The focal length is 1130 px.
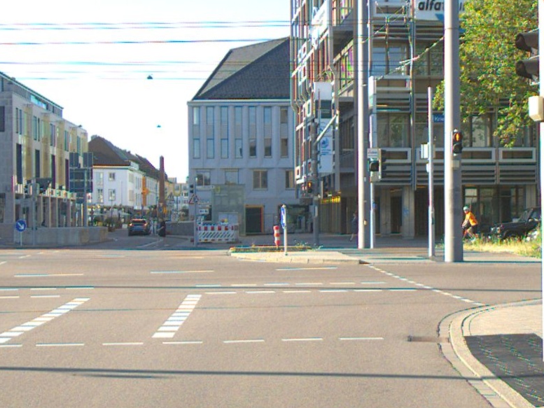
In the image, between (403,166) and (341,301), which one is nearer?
(341,301)

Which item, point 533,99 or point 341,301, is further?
point 533,99

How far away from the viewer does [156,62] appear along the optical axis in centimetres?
3409

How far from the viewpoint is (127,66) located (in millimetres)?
33808

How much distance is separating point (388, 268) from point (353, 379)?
55.3 ft

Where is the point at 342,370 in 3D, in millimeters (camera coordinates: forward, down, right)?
(10601, 1495, 656)

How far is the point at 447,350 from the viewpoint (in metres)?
12.3

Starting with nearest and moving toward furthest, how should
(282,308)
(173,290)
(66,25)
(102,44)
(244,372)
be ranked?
(244,372) → (282,308) → (173,290) → (66,25) → (102,44)

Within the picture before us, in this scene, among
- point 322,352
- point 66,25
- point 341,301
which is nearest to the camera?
point 322,352

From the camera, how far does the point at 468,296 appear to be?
19.6 m

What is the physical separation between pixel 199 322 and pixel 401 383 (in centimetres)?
577

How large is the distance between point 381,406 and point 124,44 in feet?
96.6

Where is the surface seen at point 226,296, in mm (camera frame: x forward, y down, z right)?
(19723, 1529, -789)

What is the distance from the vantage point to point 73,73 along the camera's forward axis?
36841 mm

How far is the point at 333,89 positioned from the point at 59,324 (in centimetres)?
5288

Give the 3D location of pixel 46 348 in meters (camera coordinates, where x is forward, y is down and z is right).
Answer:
(12.42, 1.50, -2.45)

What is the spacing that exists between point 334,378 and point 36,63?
1000 inches

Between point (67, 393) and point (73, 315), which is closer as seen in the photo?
point (67, 393)

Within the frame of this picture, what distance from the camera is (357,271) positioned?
84.2ft

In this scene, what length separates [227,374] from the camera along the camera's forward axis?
1062cm

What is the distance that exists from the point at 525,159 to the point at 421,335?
5420 cm

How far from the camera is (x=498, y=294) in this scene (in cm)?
2032

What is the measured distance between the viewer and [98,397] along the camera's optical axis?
30.1 feet
